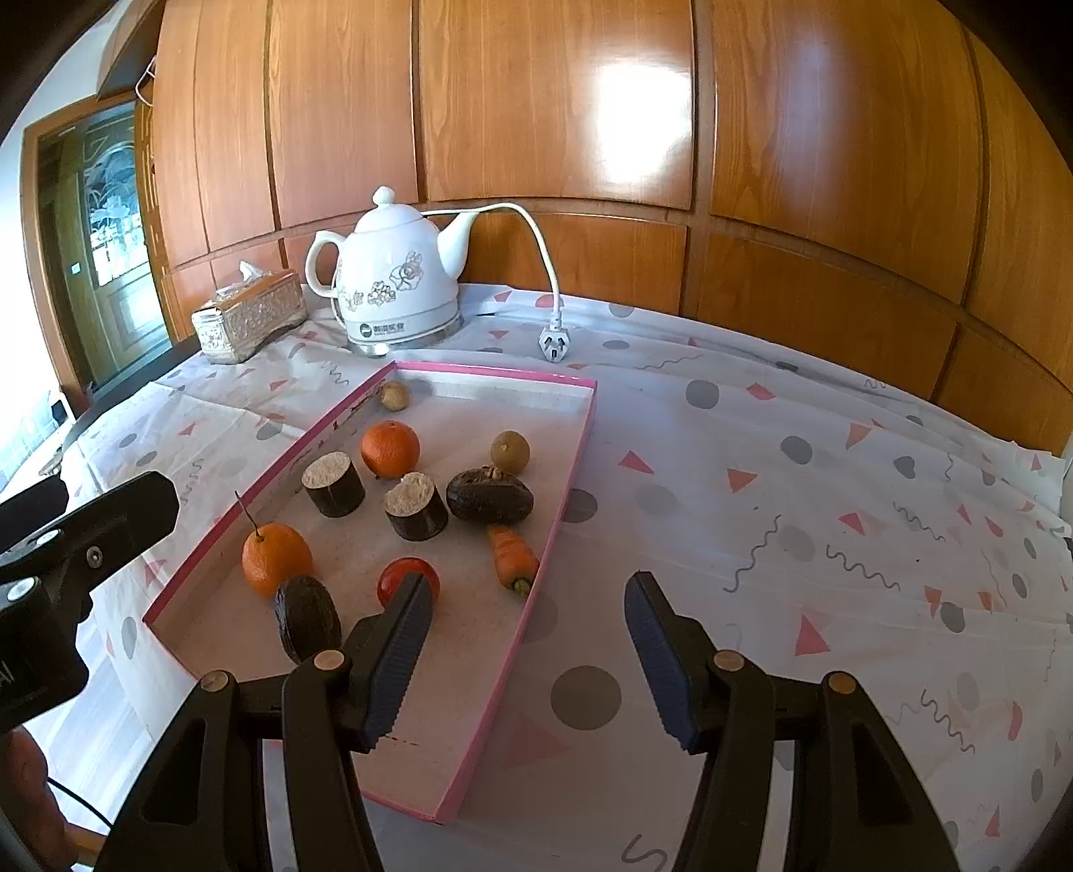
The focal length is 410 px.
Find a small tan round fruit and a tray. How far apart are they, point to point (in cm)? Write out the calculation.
Small tan round fruit: pixel (508, 446), depth ≈ 25.7 cm
Tray: pixel (210, 619), depth ≈ 17.5 cm
Difference across the image ≈ 19.9 cm
Depth difference = 25.7 - 17.5 = 8.2 cm
Straight-line distance = √(difference across the image² + depth difference²) = √(19.9² + 8.2²) = 21.5 cm
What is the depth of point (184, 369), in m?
0.508
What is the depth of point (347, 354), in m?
0.448
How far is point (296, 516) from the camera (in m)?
0.241
